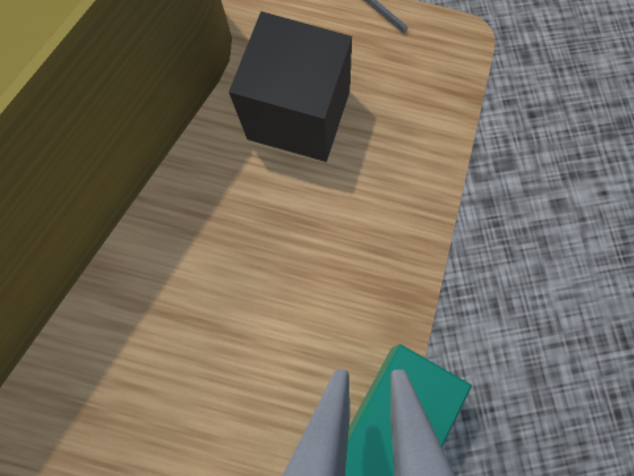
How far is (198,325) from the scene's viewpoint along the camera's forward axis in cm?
19.8

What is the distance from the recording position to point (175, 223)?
0.692ft

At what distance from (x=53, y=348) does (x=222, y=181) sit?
96 millimetres

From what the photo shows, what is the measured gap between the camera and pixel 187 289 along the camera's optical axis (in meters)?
0.203

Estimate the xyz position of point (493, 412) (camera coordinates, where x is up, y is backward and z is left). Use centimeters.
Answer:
(-7.1, -18.4, -7.1)

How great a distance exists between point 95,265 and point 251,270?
2.55 inches

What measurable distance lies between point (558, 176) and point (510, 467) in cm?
12.8

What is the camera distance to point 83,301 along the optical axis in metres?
0.203

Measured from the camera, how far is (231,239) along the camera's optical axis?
20.8cm

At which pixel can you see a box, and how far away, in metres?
[376, 463], 0.154 metres

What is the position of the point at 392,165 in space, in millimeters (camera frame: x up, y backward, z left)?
(33, -214, -34)

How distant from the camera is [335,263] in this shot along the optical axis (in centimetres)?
20.3

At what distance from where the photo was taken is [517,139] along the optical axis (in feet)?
0.711

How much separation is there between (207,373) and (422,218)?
11.1 cm

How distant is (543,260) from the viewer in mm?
200

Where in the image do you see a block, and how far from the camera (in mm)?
(293, 86), 184 mm
